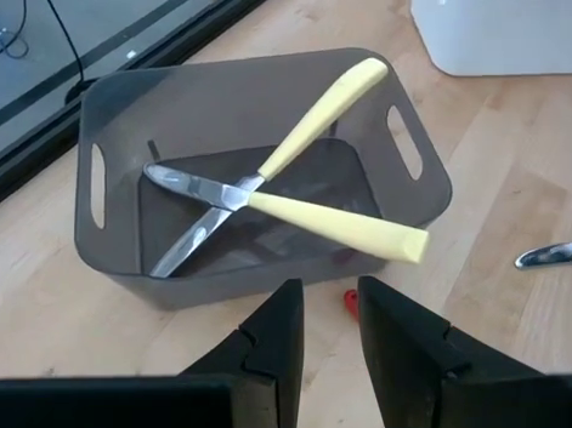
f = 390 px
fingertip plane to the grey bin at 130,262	13 centimetres.
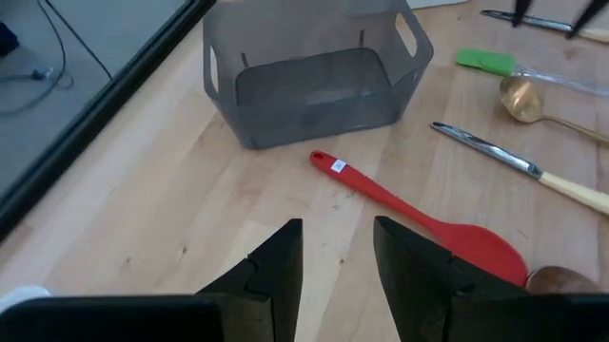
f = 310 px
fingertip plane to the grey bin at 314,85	27 centimetres.
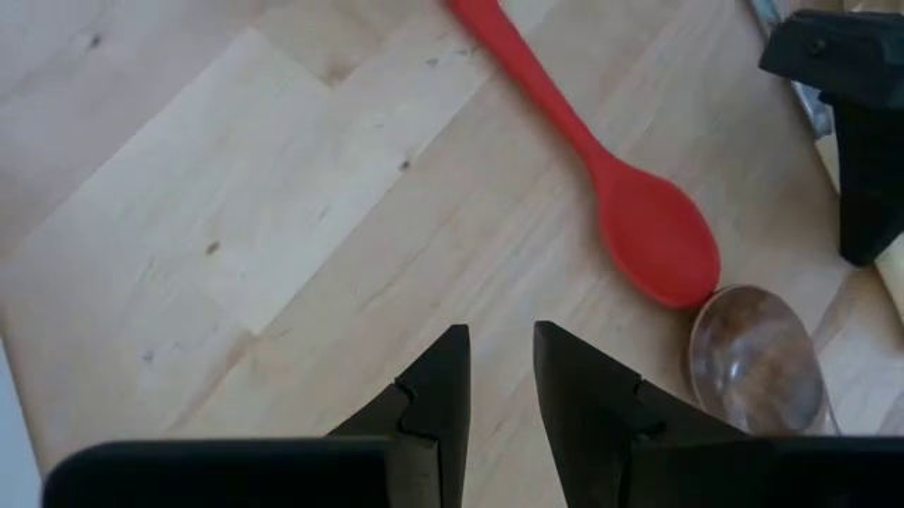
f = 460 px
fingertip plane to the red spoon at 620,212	9 centimetres.
